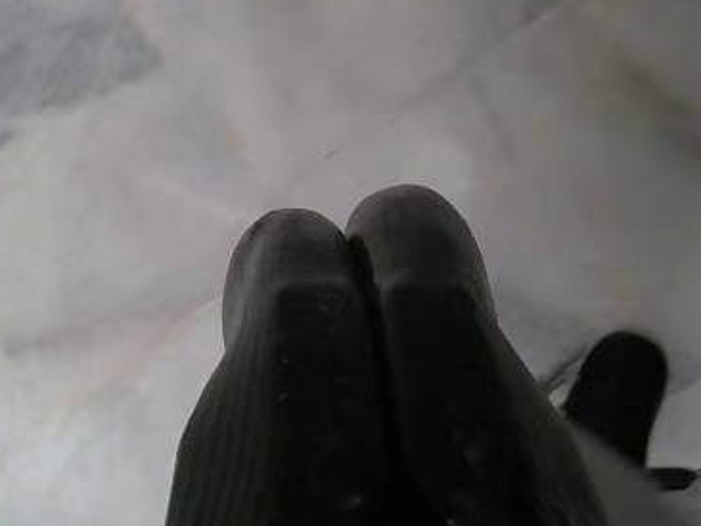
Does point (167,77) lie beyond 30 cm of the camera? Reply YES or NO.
YES
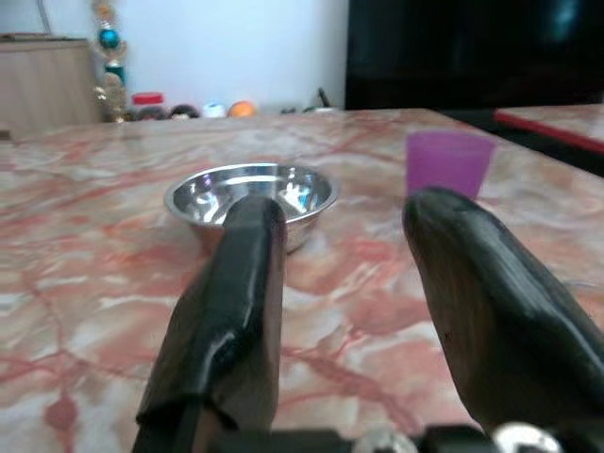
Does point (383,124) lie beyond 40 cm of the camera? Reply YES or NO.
YES
